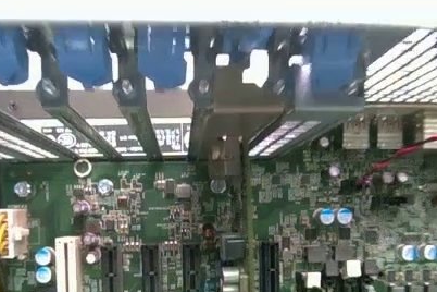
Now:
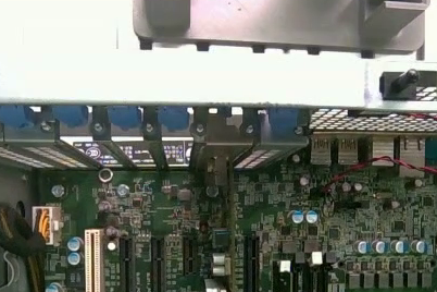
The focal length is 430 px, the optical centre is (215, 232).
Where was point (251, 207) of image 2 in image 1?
[267, 205]
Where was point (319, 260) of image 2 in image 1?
[356, 272]
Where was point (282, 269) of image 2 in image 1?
[309, 284]
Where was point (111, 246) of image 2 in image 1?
[90, 258]
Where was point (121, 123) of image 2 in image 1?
[80, 76]
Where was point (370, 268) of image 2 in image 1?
[416, 279]
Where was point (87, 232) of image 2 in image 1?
[59, 241]
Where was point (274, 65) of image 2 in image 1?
out of view
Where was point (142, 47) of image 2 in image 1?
hidden
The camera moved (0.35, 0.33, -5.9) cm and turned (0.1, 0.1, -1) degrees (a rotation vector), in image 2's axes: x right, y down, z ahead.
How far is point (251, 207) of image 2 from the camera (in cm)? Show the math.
Same point in image 1: (267, 205)
Lens distortion: small
Without the rotation = (267, 205) rotated by (-0.1, -0.1, 1) degrees = (267, 207)
Parallax in x = 267 - 251 = 16 px
Pixels from centre = 267 - 215 = 52 px
Depth = (focal length * move right - pixels from centre * move ahead) / parallax = (430 * 0.35 - 52 * (-5.9)) / 16 = (150.5 - (-306.8)) / 16 = 457.3 / 16 = 28.6 cm
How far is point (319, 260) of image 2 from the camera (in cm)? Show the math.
Same point in image 1: (356, 272)
Lens distortion: small
Without the rotation = (356, 272) rotated by (-0.1, -0.1, 1) degrees = (354, 275)
Parallax in x = 354 - 319 = 35 px
Pixels from centre = 354 - 215 = 139 px
Depth = (focal length * move right - pixels from centre * move ahead) / parallax = (430 * 0.35 - 139 * (-5.9)) / 35 = (150.5 - (-820.1)) / 35 = 970.6 / 35 = 27.7 cm
